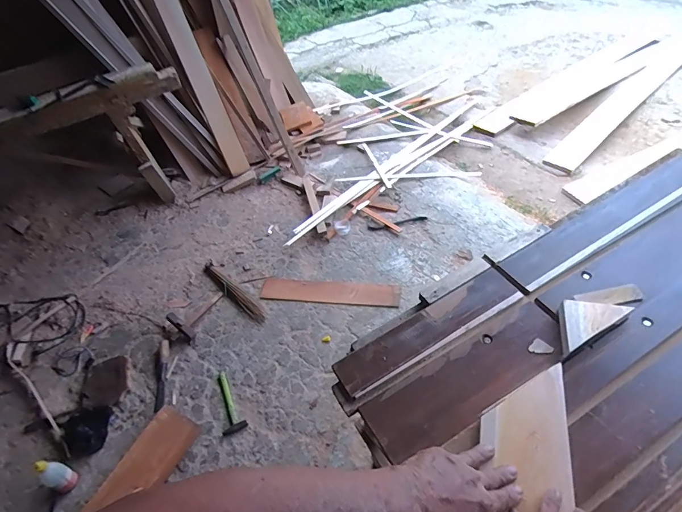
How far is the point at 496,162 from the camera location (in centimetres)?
224.6

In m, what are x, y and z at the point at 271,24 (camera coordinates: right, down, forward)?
(-0.449, -1.507, 2.520)

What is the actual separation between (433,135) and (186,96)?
1429mm

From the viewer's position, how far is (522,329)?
0.622 meters

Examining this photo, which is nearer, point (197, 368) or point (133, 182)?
point (197, 368)

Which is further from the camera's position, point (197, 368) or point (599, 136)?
point (599, 136)

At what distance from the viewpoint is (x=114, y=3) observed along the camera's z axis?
2032 millimetres

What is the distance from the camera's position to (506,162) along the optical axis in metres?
2.239

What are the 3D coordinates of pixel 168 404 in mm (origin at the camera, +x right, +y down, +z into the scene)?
(-656, 563, 1473)

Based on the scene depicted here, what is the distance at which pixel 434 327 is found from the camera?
0.643 meters

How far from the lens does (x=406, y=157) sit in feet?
7.400

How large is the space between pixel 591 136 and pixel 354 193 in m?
1.438

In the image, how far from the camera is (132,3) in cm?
203.4

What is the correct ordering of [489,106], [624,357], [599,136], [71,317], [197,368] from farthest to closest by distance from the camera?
[489,106] > [599,136] > [71,317] > [197,368] > [624,357]

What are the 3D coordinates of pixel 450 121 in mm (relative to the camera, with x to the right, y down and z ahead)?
(708, -870, 2506)

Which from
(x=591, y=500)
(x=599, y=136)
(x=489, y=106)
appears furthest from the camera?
(x=489, y=106)

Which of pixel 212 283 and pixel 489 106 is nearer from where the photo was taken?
pixel 212 283

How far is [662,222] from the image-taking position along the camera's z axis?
72.2 cm

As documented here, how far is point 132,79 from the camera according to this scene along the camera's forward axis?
1.690 meters

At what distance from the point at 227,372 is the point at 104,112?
122.3cm

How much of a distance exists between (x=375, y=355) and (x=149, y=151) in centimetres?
192.4

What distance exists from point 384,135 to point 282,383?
165.5 cm

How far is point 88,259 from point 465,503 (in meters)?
2.127
